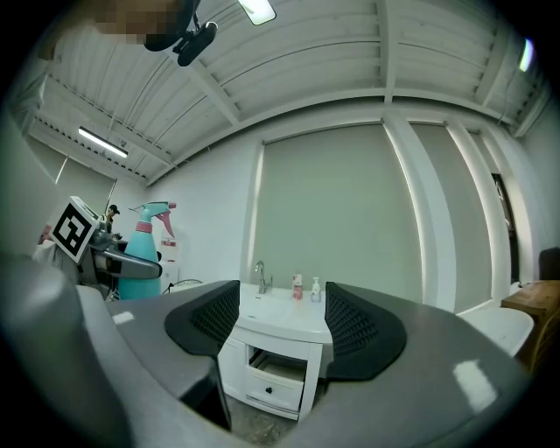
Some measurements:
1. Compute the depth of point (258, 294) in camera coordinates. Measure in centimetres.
I'd say 85.7 centimetres.
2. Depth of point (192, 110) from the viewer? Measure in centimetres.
It's 130.8 centimetres away.
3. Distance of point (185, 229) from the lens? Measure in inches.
61.1 inches, roughly.
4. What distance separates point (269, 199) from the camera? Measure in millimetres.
Estimated at 1353 millimetres.
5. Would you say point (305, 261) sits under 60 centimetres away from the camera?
No
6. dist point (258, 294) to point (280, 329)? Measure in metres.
Approximately 0.486 metres.
